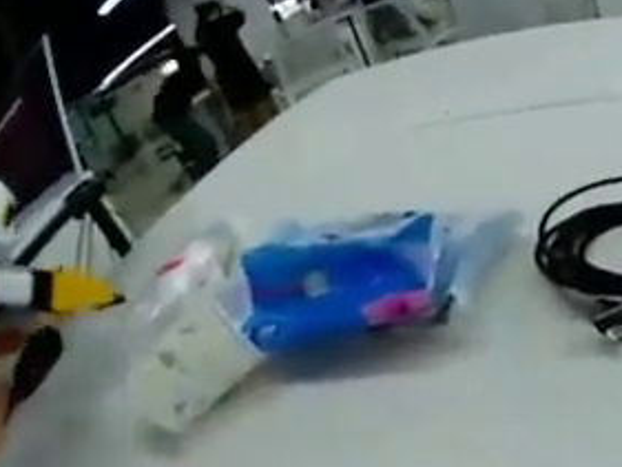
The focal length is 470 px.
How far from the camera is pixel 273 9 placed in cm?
562.3

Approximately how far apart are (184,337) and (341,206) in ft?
0.774

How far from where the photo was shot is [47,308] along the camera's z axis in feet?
0.927

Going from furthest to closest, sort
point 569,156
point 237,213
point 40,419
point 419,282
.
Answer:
point 237,213, point 40,419, point 569,156, point 419,282

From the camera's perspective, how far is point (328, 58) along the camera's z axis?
2.863m

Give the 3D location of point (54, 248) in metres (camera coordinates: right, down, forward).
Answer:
(-1.060, 0.014, 1.691)

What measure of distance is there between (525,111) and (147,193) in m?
5.244

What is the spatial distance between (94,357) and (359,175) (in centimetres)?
36.0

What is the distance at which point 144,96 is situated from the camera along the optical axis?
5.684 meters

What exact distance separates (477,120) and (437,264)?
1.101ft

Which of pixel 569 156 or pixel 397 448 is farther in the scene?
pixel 569 156

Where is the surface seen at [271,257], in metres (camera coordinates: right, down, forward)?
(-0.026, 0.015, 0.299)

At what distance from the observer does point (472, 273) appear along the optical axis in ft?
0.809

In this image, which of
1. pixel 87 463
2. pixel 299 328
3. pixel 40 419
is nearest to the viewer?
pixel 299 328

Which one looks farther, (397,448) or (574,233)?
(574,233)

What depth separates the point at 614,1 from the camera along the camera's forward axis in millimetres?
2296

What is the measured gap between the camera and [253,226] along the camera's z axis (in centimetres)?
53.2

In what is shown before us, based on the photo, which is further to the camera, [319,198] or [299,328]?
[319,198]

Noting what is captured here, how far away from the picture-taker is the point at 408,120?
0.620m

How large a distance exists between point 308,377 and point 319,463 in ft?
0.214

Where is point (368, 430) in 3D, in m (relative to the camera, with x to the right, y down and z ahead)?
(0.026, 0.097, 0.215)

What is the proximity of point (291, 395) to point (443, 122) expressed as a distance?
408 mm

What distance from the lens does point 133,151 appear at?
5752mm
